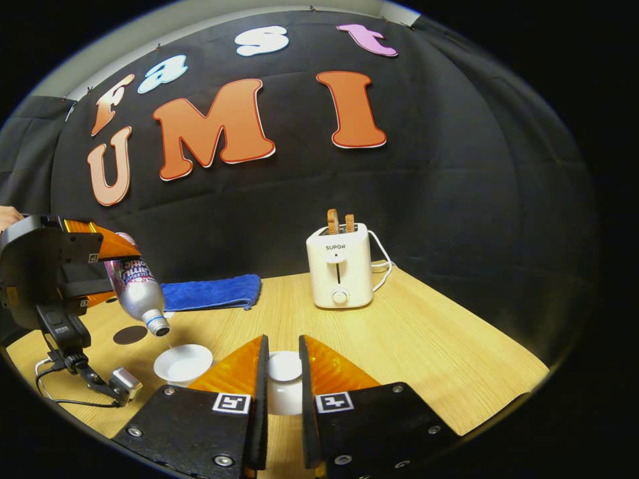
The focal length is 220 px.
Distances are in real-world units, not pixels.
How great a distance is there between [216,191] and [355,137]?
0.41 meters

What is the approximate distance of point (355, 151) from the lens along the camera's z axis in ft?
1.69

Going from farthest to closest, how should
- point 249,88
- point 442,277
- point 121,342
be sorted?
point 442,277, point 249,88, point 121,342

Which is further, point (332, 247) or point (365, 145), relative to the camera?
point (365, 145)

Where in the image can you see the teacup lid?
[283, 367]

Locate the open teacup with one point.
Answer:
(183, 364)

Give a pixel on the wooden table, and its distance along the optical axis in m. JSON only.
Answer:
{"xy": [425, 346], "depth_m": 0.230}

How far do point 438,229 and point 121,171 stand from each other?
1036 mm

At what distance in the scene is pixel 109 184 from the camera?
1.443 ft

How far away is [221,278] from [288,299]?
0.867 feet

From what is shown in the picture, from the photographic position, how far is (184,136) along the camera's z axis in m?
0.46

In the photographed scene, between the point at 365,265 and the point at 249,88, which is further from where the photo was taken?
the point at 249,88

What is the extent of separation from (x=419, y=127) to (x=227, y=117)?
0.54 meters

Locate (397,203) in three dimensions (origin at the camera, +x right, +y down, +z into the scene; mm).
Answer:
(221, -112, 564)

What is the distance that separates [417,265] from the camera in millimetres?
607

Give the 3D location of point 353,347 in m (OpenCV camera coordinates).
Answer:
(0.055, 0.170, 0.262)

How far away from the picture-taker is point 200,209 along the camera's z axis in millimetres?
527

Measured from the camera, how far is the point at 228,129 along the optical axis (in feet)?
1.55

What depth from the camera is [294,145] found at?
0.51 metres

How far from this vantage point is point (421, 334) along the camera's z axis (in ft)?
0.84
